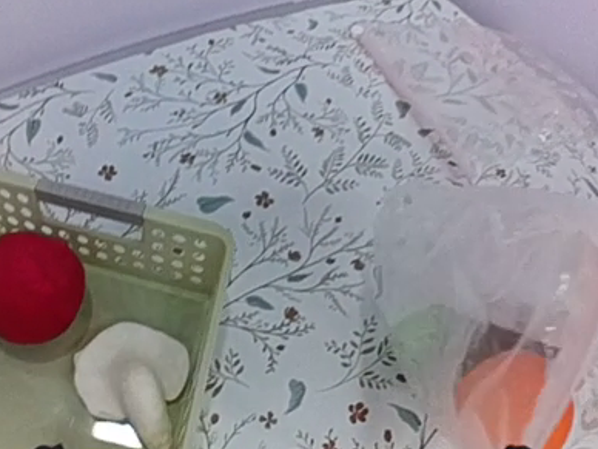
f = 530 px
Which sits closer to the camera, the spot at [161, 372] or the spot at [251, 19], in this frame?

The spot at [161, 372] is closer to the camera.

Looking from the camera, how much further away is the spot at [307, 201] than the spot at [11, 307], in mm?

It's 183 mm farther away.

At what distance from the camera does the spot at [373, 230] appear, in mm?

I'd say 476 mm.

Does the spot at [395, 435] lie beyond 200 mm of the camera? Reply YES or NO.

YES.

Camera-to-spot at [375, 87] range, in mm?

Maybe 593 mm.

